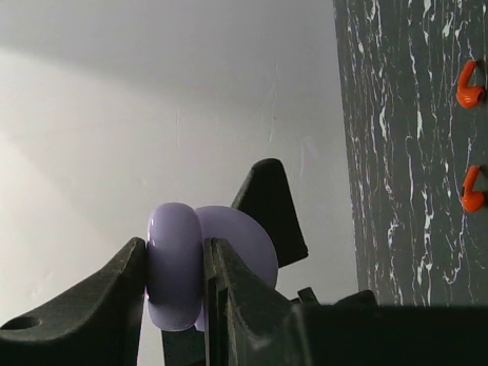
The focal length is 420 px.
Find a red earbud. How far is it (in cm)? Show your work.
Position in the image: (473, 199)
Edges: (467, 173), (475, 211)
Size in the image = √((475 - 467)² + (211 - 173)²) = 39 px
Physical size ≈ 2.7 cm
Distance = focal length × physical size / size in the image = 420 × 2.7 / 39 = 29.1 cm
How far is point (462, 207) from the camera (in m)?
0.327
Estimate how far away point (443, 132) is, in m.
0.346
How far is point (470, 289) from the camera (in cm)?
32.4
